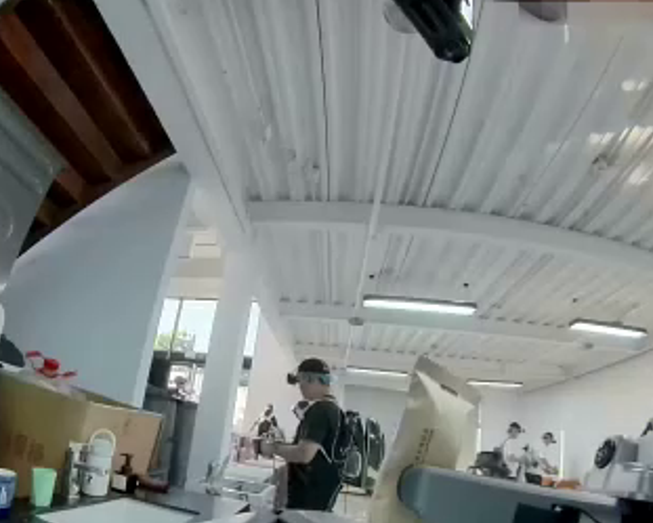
### Can you tell how far the surface at column 311, row 185 is from the camera?
2.5 meters.

### Can you tell how far the surface at column 80, row 133 is from the camera?
1.5 meters.

### Can you tell how far the surface at column 198, row 486 is from the camera?
1.4 meters.

### Can you tell how far the surface at column 85, row 232 is from the camera?
1.9 meters.

